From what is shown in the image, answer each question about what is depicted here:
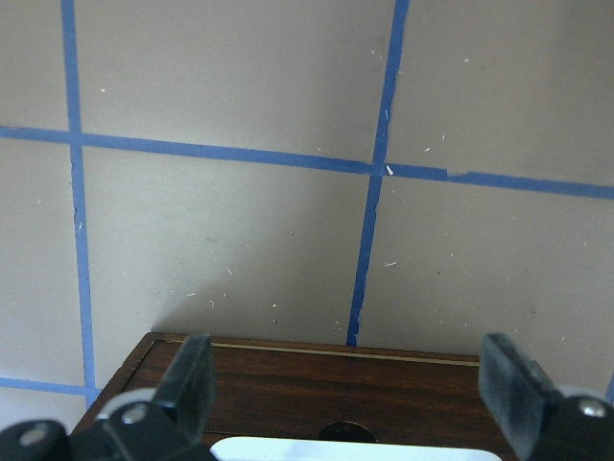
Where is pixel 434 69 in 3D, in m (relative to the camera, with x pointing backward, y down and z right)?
(-0.330, -0.117, 0.088)

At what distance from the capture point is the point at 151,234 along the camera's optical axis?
37.6 centimetres

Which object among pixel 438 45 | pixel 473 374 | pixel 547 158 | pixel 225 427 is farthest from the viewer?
pixel 473 374

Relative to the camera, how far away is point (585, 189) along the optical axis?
0.352 metres

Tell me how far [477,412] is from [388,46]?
0.906ft

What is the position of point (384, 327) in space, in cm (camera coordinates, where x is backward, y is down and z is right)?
(-39.4, 8.6, 6.1)

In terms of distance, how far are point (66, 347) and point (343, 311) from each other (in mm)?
258

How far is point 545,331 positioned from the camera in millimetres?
391

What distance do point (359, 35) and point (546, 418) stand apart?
0.952ft

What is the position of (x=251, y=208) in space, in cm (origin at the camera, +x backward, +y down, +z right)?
(-36.7, -1.7, -5.1)

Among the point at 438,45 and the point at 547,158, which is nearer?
the point at 438,45

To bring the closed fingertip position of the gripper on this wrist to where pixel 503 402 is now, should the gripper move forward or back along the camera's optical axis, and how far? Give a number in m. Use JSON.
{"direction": "back", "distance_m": 0.034}

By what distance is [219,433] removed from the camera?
293 mm

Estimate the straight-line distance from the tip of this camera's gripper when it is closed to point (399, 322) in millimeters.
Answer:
245

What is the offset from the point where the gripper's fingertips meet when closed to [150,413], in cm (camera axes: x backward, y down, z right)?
(6.1, 0.2, -4.8)

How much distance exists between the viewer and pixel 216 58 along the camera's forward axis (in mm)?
333

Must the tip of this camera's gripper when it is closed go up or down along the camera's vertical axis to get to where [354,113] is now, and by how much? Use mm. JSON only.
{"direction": "up", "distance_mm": 127}

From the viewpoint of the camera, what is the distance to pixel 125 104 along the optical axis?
346mm

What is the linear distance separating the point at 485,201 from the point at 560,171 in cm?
6.0

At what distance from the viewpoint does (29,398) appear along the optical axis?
43.2cm

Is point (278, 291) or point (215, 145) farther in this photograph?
point (278, 291)

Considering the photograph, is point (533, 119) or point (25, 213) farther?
point (25, 213)

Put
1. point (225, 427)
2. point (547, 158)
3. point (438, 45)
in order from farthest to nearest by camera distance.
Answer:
point (547, 158), point (438, 45), point (225, 427)

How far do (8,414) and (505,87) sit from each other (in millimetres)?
538

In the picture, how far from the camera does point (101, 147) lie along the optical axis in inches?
14.04

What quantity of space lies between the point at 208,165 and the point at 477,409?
0.277m

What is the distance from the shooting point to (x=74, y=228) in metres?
0.378
